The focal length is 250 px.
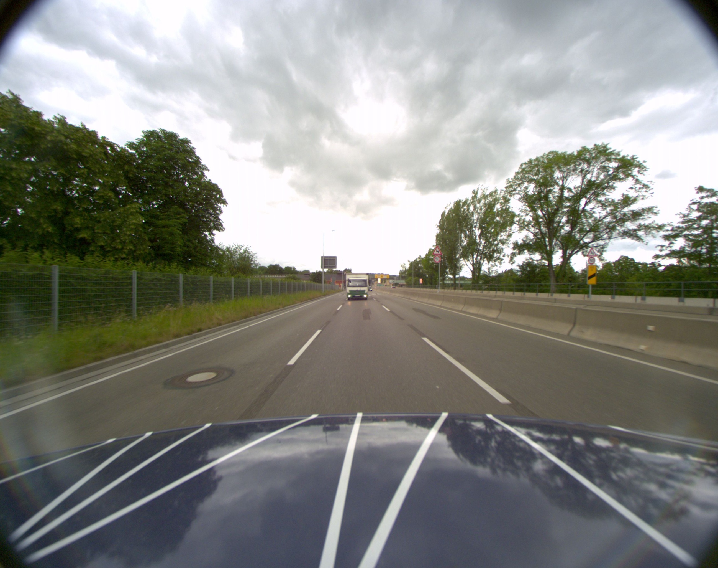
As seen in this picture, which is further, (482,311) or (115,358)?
(482,311)

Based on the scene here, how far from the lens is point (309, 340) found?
315 inches

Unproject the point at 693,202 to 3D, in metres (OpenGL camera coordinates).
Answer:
(25.20, 6.40, -19.08)

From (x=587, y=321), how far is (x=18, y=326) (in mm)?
15705

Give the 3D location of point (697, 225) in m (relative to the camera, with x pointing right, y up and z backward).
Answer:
(25.69, 4.66, -19.23)

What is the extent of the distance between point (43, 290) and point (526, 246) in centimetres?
4236

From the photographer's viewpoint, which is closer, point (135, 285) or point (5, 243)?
point (135, 285)

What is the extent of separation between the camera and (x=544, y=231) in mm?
29134

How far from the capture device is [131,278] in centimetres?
959

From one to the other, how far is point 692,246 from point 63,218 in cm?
4107

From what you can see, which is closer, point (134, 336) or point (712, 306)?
point (134, 336)

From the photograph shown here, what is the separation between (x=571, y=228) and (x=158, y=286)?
3926 cm

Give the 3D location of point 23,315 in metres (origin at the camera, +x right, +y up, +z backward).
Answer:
(-9.77, -0.83, -7.30)

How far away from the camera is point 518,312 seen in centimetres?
934

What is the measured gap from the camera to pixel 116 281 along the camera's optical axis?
10.1 meters

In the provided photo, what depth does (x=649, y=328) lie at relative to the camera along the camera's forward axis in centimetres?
517

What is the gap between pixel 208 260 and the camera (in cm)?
2082

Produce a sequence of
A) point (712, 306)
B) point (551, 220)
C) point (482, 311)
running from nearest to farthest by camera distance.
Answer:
point (482, 311)
point (712, 306)
point (551, 220)

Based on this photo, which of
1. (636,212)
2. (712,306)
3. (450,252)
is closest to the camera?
(712,306)

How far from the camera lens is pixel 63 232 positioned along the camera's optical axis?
579 inches

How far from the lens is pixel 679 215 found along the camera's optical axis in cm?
1941

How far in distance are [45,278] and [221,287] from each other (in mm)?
10236

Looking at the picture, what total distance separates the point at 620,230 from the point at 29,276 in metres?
42.3
